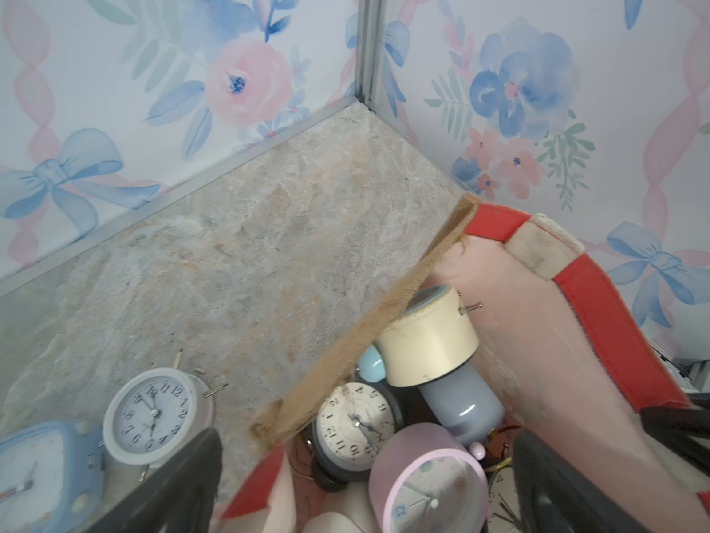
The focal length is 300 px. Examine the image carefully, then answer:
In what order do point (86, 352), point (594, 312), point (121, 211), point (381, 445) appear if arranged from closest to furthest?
point (594, 312) < point (381, 445) < point (86, 352) < point (121, 211)

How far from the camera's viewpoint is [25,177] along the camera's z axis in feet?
1.201

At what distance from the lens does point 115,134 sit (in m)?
0.398

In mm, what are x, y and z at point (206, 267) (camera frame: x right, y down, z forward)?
(-199, 2, 419)

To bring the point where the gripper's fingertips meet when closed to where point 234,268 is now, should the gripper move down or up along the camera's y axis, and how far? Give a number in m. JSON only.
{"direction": "up", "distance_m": 0.049}

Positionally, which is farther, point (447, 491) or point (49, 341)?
point (49, 341)

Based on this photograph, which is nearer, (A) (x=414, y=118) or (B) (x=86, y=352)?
(B) (x=86, y=352)

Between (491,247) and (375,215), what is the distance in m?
0.268

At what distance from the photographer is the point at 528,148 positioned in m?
0.448

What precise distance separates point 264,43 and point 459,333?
46.8cm

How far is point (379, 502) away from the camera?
210 millimetres

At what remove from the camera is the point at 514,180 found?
49.5cm

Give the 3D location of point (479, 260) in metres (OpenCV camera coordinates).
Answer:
(0.101, -0.004, 0.236)

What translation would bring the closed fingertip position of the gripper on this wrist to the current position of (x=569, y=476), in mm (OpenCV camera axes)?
(45, -5, -27)

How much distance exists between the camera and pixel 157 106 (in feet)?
1.346

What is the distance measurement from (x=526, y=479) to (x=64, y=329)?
48.9 centimetres

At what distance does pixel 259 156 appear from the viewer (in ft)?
1.675

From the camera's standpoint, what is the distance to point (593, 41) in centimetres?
32.6

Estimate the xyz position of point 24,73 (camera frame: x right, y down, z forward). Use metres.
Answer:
(-0.322, -0.177, 0.316)

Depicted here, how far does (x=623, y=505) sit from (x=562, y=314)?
0.122 meters

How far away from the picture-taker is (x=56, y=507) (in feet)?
0.898

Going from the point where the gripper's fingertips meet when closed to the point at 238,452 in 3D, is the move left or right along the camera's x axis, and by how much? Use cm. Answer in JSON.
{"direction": "left", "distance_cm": 13.0}

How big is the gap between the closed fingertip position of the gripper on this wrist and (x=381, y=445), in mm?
185

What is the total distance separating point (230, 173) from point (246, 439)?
0.363 m

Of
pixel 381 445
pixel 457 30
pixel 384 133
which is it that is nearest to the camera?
pixel 381 445

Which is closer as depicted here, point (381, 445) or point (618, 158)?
point (381, 445)

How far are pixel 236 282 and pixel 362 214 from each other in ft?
0.674
